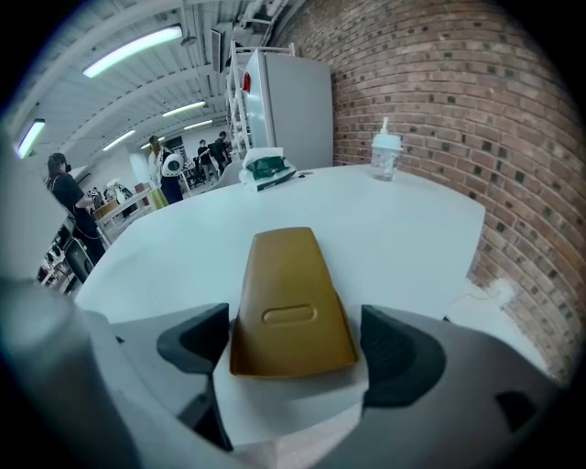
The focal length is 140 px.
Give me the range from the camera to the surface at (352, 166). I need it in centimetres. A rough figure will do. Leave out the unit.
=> 63
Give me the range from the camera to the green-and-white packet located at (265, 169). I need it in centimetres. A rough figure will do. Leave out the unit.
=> 39
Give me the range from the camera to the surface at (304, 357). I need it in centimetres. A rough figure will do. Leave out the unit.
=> 6
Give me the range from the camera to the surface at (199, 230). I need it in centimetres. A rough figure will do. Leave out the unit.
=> 25
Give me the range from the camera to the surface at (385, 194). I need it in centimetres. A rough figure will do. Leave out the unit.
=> 31
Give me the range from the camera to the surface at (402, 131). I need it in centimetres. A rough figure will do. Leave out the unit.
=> 54
